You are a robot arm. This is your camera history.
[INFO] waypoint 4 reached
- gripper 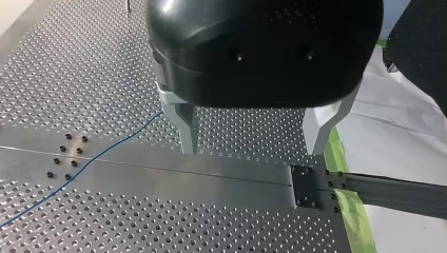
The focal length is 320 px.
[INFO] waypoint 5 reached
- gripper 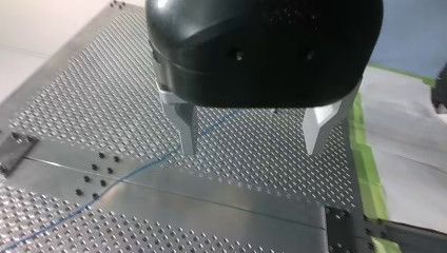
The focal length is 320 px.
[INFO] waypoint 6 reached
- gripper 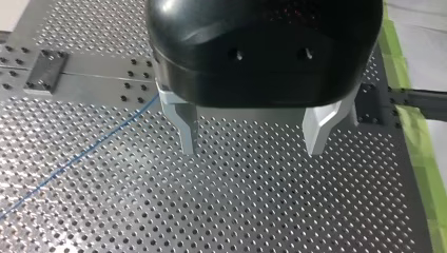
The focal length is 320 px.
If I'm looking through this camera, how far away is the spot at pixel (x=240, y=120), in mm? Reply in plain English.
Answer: The camera is 599 millimetres from the spot at pixel (x=240, y=120).
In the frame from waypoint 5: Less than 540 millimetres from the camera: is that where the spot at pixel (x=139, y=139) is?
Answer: No
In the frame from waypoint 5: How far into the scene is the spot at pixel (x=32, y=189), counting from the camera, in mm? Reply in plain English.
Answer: The depth is 554 millimetres.
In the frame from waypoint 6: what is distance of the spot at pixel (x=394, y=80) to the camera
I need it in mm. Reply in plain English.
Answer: Roughly 687 millimetres.
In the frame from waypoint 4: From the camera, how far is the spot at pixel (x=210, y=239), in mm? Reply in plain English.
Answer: Estimated at 539 millimetres.
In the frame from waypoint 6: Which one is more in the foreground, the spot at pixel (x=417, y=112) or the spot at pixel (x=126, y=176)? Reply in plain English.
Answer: Pretty sure it's the spot at pixel (x=126, y=176).
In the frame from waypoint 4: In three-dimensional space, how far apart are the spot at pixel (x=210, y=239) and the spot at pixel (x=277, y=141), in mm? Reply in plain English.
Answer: Straight line: 280 millimetres.
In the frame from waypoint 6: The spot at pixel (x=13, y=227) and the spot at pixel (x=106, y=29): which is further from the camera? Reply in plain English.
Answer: The spot at pixel (x=106, y=29) is the farther one.
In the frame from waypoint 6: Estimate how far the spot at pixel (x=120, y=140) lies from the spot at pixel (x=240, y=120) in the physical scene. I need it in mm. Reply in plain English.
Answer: Estimated: 215 millimetres.
